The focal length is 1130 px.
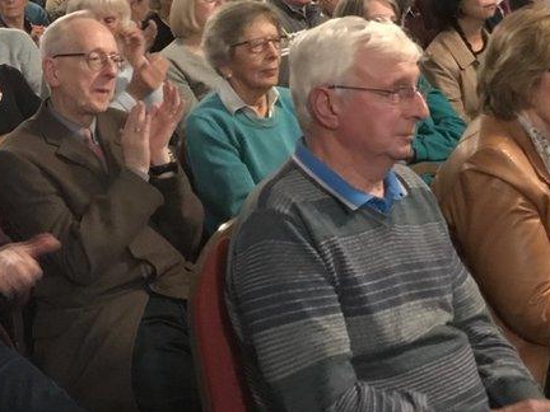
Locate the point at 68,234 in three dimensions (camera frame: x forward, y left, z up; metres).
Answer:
(2.28, 0.42, -0.06)

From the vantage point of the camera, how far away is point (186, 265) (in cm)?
255

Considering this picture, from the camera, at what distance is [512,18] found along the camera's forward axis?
2.40 metres

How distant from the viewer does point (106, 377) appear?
2.30 m

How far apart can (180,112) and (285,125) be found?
58cm

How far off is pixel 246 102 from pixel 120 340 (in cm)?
88

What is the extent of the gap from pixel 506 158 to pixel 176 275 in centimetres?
79

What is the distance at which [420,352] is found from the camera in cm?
178

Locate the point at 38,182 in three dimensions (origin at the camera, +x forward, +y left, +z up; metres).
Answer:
(2.31, 0.49, 0.05)

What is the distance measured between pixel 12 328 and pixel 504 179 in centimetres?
107

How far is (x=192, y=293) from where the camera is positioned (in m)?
1.74

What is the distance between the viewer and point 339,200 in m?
1.75

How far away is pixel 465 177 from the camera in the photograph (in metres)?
2.11

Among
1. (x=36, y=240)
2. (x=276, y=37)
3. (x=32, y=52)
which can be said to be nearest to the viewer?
(x=36, y=240)

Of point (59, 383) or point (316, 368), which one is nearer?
point (316, 368)

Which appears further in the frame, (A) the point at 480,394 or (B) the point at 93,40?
(B) the point at 93,40

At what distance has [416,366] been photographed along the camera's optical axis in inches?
69.6

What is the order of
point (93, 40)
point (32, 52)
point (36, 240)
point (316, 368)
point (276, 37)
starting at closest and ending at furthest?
point (316, 368)
point (36, 240)
point (93, 40)
point (276, 37)
point (32, 52)

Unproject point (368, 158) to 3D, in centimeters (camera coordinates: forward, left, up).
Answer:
(185, -15, 8)

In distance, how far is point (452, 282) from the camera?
188 centimetres

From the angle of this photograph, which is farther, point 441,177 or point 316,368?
point 441,177

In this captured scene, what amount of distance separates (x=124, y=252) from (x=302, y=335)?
855mm

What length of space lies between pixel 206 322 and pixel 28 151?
80 cm
